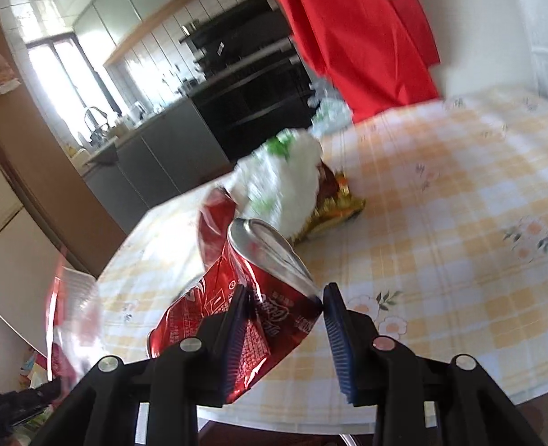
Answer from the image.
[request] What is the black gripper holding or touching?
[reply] a shiny red object
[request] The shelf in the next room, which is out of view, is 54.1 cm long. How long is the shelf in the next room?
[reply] The shelf in the next room is 54.1 cm long.
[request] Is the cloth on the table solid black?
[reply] no
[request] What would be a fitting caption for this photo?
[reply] Robot gripper tidying up a cluttered kitchen table
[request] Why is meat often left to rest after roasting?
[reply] Resting lets the juices settle back through the meat so fewer run out when it is cut.
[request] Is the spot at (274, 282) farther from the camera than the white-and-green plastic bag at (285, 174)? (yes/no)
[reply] no
